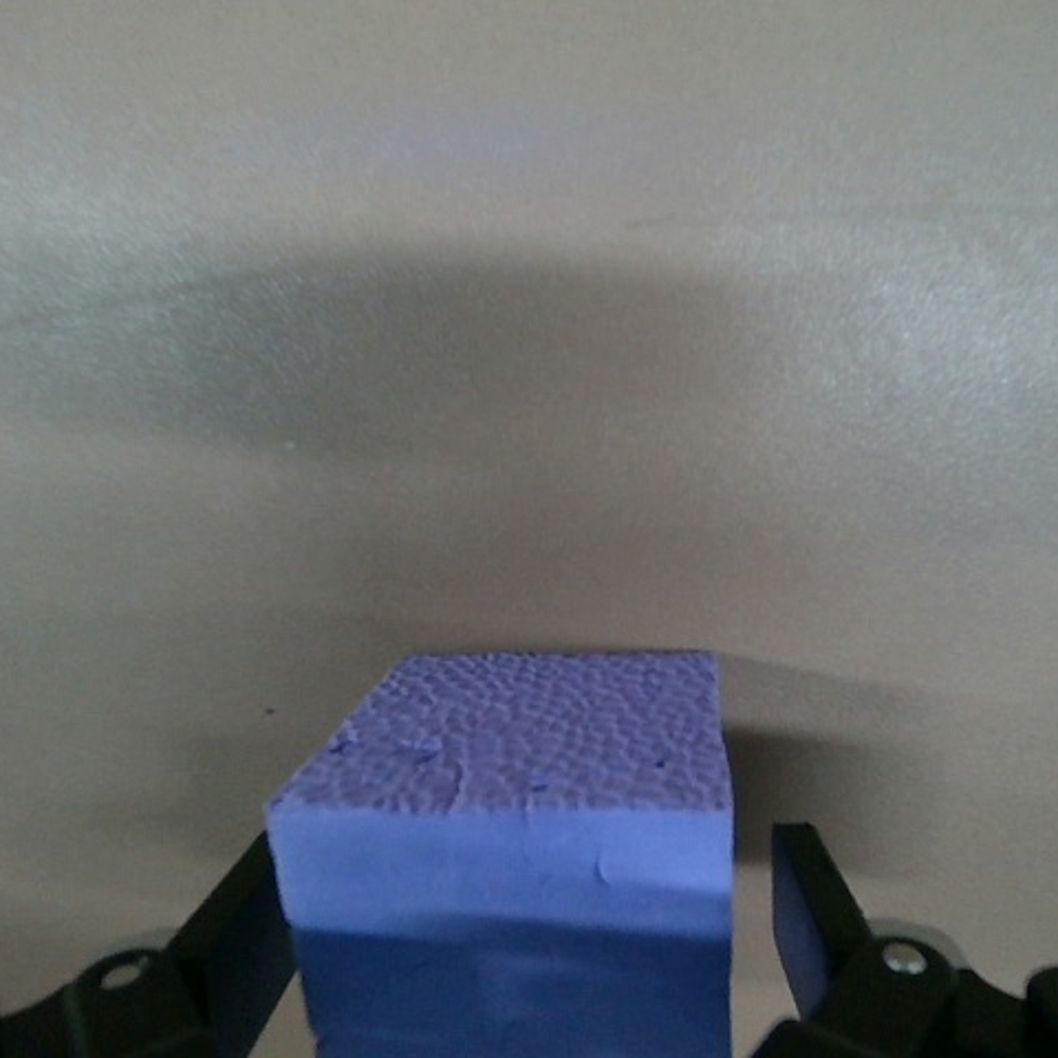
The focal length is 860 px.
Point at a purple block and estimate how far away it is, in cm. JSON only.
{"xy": [501, 847], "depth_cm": 10.7}
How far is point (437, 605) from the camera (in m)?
0.16
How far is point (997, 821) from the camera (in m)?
0.16
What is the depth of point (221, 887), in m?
0.13
